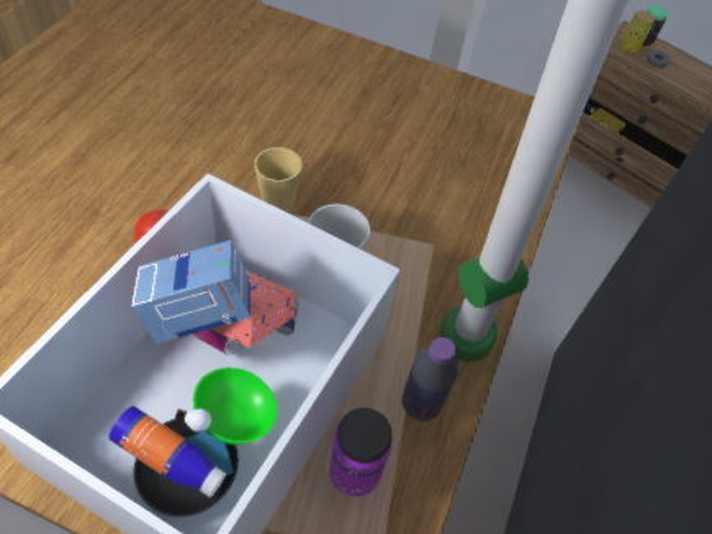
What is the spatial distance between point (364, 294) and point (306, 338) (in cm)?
11.9

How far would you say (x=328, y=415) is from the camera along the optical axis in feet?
2.80

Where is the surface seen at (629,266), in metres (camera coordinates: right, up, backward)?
(0.601, 0.002, -1.444)

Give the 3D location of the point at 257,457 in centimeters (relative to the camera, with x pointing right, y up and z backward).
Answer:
(-12.6, -24.4, -85.8)

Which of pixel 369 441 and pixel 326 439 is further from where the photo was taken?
pixel 326 439

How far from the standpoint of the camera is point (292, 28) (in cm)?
140.4

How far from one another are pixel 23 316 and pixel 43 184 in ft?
0.84

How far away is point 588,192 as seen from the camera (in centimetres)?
238.7

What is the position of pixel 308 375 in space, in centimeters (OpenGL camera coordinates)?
(-6.6, -15.2, -93.1)

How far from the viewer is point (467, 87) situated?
1341mm

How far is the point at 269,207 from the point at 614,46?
1712mm

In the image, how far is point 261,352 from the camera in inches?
37.22

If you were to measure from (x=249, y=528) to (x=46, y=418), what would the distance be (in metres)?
0.29

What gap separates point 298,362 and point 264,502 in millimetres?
242

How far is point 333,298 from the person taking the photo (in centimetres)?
96.3

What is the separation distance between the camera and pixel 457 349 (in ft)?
3.11

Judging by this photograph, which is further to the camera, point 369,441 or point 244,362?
point 244,362

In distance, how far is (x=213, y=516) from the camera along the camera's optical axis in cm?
81.2

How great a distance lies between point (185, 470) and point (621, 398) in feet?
2.44

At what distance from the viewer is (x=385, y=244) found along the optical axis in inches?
42.62
